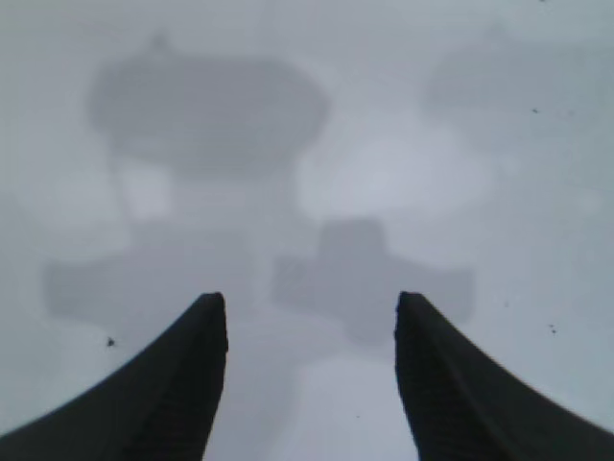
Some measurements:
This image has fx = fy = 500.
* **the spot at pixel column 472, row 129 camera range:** 19.4 centimeters.
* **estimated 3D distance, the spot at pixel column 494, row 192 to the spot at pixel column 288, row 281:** 9.0 centimeters.
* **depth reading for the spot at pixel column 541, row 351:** 20.6 centimeters.
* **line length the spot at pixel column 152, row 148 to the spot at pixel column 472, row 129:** 12.4 centimeters.
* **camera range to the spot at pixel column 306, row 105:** 19.1 centimeters.
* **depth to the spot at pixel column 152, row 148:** 19.2 centimeters.
